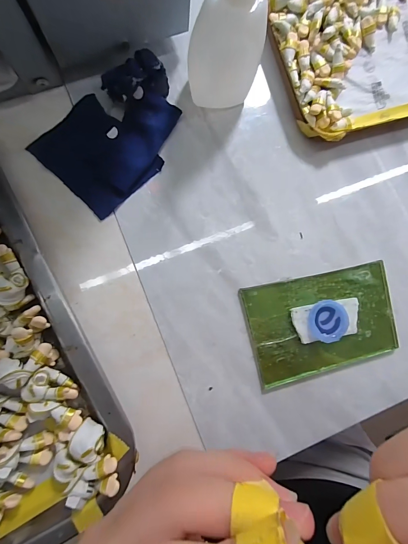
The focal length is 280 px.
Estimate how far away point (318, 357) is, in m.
0.186
